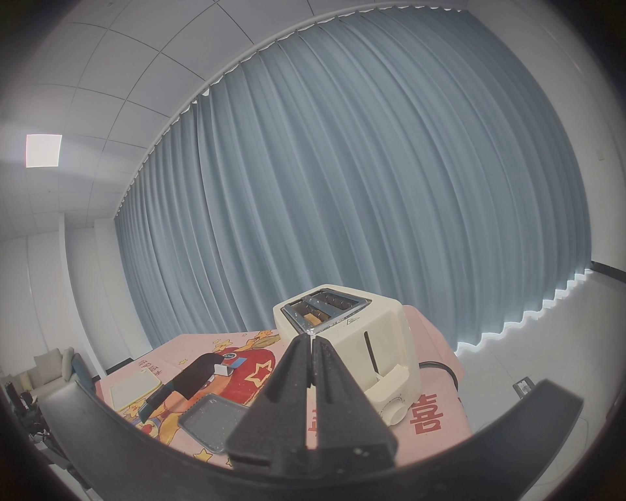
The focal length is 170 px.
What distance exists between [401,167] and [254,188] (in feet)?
3.03

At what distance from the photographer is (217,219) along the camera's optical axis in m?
1.19

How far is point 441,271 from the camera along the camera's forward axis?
822 millimetres

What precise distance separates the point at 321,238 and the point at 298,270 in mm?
248

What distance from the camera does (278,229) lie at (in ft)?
3.48

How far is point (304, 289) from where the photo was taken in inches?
41.52

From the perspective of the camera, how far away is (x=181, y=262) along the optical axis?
143.0 centimetres

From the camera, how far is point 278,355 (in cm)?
40.3

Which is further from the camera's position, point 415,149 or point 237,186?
point 237,186

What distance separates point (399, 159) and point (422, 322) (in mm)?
863

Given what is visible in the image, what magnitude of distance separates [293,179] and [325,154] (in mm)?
254

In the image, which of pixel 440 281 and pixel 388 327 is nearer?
pixel 388 327

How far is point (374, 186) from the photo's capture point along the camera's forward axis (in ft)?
2.92

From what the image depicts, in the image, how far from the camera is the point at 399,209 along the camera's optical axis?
855 mm

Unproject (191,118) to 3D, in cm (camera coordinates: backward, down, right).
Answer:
(-121.3, -134.7, -124.0)

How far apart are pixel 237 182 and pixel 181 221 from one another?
30.07 inches

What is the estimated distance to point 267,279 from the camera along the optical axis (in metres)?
1.17

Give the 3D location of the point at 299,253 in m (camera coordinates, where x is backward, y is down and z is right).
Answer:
(-1.029, 0.019, -0.082)

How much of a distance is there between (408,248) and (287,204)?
75.4cm

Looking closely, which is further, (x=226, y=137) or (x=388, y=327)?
(x=226, y=137)

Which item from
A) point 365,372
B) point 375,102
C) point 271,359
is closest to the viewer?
point 365,372

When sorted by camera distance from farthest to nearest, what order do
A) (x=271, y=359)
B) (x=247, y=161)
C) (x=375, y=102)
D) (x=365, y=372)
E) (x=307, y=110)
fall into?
(x=247, y=161) → (x=307, y=110) → (x=375, y=102) → (x=271, y=359) → (x=365, y=372)

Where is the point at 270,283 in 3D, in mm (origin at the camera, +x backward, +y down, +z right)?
(-1172, 235, -302)
